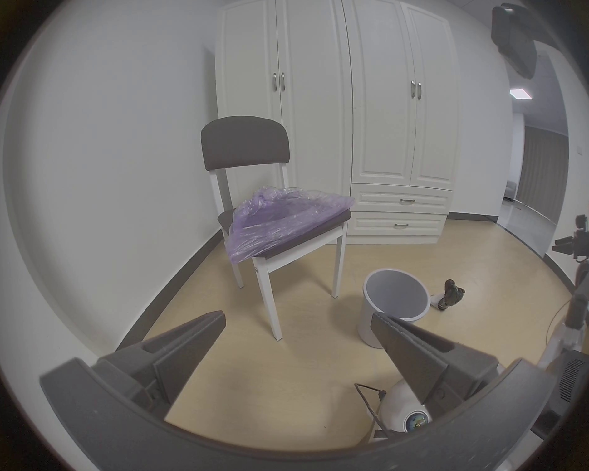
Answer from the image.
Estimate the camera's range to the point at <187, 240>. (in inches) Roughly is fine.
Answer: 36 inches.
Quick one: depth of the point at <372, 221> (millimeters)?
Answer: 1036 millimeters.
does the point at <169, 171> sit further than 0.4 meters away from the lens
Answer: Yes.
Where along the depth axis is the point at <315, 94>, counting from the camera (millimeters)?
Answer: 702 millimeters.
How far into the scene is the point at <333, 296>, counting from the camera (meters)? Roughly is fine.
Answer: 0.74 meters.
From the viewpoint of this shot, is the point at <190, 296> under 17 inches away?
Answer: No.
